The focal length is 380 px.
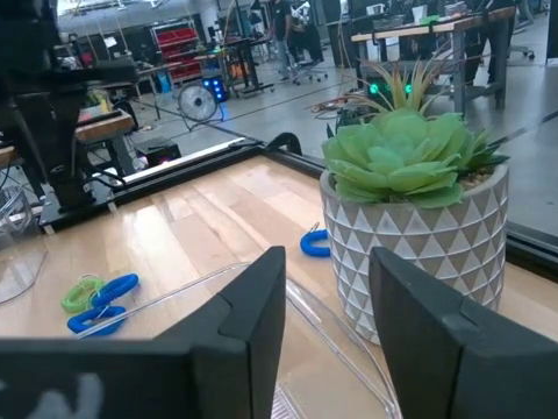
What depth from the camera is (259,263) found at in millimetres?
93

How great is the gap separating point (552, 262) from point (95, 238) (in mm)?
598

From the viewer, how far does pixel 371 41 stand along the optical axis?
3.142 meters

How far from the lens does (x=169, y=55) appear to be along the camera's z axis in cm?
426.5

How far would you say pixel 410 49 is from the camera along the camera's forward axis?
3206 millimetres

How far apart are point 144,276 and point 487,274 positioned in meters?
0.374

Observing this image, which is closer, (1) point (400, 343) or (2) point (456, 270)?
(1) point (400, 343)

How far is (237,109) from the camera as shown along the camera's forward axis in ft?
14.143

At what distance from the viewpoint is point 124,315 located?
392mm

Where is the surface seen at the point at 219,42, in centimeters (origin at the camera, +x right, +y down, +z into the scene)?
(-67.9, -189.9, 433.5)

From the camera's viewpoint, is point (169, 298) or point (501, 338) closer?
point (501, 338)

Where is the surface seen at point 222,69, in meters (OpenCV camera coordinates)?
(-0.654, -1.631, 4.440)

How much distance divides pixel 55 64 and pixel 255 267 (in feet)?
1.085

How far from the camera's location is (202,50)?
4.336 metres

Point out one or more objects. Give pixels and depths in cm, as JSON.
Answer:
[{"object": "blue keychain", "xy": [315, 242], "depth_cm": 44.1}]

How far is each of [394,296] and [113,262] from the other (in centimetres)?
50.0

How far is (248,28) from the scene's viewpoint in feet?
14.176

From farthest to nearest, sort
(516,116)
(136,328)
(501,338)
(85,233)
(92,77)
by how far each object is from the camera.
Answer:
(516,116), (85,233), (136,328), (92,77), (501,338)
